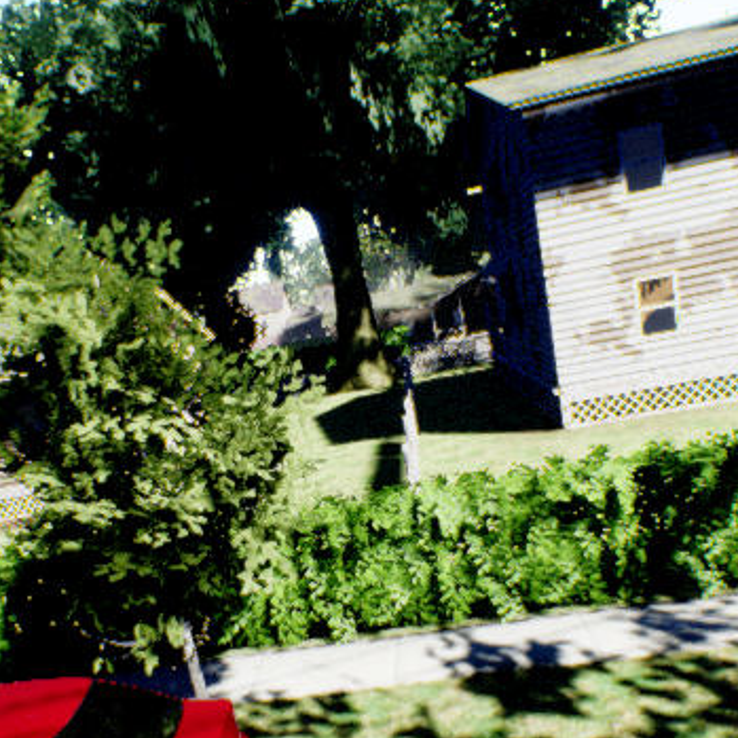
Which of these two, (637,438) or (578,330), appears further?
(578,330)

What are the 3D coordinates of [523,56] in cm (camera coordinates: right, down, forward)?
(738, -1491, 3632)

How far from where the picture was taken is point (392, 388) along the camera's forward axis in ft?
119

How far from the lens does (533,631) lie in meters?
7.89

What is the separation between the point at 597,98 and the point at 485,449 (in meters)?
8.89

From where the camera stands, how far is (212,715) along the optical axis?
5243 mm

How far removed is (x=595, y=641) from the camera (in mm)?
7445

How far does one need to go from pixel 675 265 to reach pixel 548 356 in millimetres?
3687

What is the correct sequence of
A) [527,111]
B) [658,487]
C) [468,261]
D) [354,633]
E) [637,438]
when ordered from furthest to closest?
[468,261] > [527,111] > [637,438] > [354,633] > [658,487]

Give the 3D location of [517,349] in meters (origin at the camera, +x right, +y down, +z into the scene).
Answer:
(5.20, -0.46, 24.95)

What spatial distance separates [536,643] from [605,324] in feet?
39.8

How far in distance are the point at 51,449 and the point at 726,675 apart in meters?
6.67

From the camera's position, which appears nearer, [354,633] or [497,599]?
[497,599]

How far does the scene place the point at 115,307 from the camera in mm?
5543

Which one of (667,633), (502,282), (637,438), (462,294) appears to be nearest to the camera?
(667,633)

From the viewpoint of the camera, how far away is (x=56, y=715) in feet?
15.9

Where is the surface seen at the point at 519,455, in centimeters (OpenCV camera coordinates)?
(366, 227, 1689)

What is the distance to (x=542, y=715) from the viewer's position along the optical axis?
6.23 m

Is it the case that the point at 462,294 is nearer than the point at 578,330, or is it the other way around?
the point at 578,330

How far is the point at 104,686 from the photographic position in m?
5.39

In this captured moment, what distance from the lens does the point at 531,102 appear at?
54.8ft

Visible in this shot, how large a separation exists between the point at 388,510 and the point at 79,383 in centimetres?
501

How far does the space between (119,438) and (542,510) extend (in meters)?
5.19
